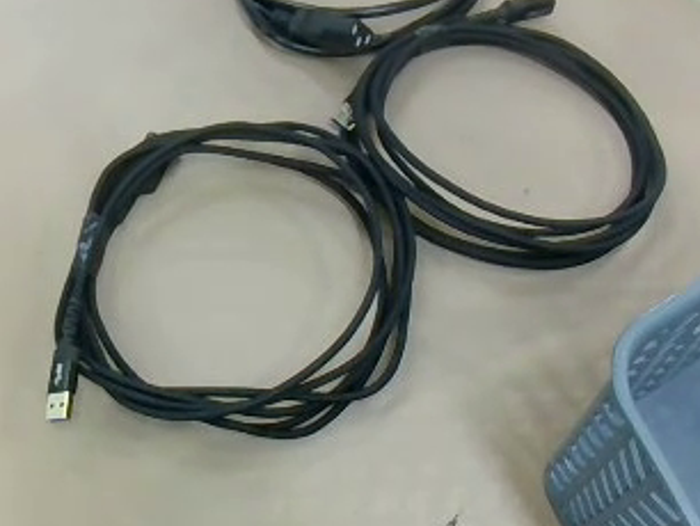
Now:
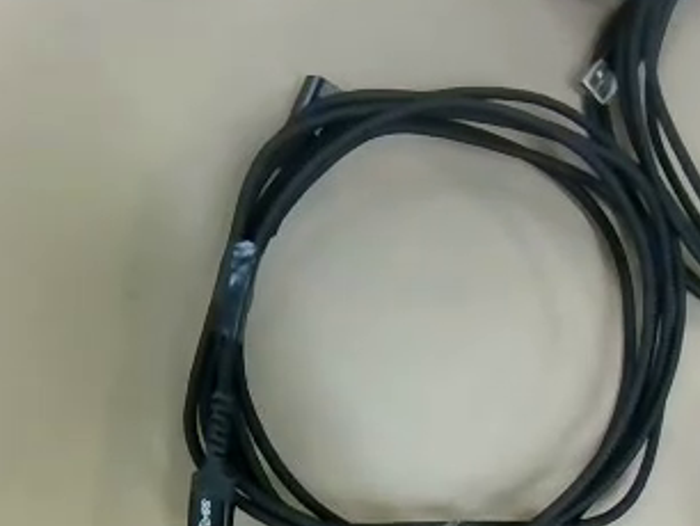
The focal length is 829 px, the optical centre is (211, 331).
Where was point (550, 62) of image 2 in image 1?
[315, 113]
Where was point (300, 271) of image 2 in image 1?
[140, 246]
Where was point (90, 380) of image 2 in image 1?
[2, 320]
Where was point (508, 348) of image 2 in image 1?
[286, 285]
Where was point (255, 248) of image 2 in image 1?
[101, 218]
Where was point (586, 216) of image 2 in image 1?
[340, 198]
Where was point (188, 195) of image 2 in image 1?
[72, 209]
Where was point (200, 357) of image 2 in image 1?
[64, 285]
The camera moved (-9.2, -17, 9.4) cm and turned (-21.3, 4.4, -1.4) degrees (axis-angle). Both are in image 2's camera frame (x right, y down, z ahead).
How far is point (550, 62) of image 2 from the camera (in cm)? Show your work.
Match in image 1: (315, 113)
Lens distortion: too large to triangulate
Estimated depth ≈ 27.2 cm
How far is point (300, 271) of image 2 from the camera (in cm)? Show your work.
Match in image 1: (140, 246)
Lens distortion: small
With the camera's turn undone = (140, 246) rotated by (21.3, -4.4, 1.4) degrees = (69, -100)
Disparity in y = -100 − 271 = -371 px
Pixels from centre = -100 − 331 = -431 px
Depth = (focal length × move down − pixels from centre × move ahead) ÷ disparity = (829 × (-17) − (-431) × 9.4) ÷ (-371) = (-14093 − (-4051.4)) ÷ (-371) = -10041.6 ÷ (-371) = 27.1 cm
